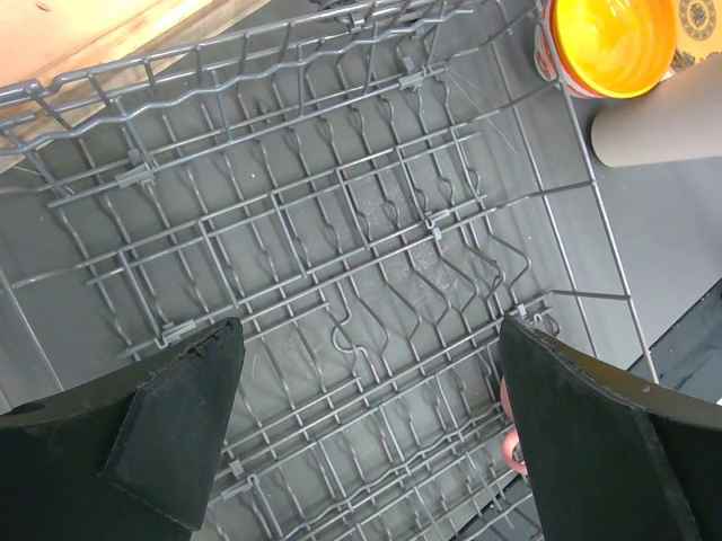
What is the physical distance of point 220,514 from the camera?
0.34 meters

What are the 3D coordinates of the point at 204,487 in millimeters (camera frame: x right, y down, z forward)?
(-43, 58, 116)

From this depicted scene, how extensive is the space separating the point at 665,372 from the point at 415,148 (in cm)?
38.6

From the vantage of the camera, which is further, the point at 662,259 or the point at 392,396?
the point at 662,259

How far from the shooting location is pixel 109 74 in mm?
278

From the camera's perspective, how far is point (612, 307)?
473mm

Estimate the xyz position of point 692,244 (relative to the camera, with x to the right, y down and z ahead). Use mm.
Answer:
(381, -32, 511)

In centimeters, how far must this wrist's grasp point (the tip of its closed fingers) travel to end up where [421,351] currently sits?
26.0

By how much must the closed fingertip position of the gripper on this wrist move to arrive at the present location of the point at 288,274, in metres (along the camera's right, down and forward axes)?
(-0.065, -0.017, 0.209)

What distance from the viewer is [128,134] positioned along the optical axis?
0.32 metres

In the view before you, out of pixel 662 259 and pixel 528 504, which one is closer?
pixel 528 504

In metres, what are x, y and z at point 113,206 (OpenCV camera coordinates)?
(-0.183, -0.047, 0.316)

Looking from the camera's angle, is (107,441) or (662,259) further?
(662,259)

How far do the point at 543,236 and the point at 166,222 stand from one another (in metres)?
0.35

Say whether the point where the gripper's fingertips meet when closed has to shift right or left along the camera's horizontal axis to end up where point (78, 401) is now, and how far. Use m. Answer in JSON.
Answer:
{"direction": "left", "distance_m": 0.054}

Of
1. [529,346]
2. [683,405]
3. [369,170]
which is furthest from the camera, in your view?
[369,170]

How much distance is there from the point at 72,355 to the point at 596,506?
0.34 meters

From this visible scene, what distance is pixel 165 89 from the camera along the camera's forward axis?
32.5 centimetres

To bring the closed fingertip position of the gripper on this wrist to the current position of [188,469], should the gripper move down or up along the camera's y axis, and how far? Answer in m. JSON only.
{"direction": "down", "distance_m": 0.029}

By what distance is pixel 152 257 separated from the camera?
32.4 cm

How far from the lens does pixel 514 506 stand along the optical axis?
429 mm

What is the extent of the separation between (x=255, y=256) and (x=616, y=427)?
0.31m

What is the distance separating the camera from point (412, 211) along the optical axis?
0.39 meters

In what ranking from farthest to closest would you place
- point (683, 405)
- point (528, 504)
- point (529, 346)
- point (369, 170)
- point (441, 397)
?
point (528, 504)
point (441, 397)
point (369, 170)
point (529, 346)
point (683, 405)

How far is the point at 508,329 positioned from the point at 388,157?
27.5cm

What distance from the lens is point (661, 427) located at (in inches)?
2.53

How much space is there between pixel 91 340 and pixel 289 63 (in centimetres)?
24.0
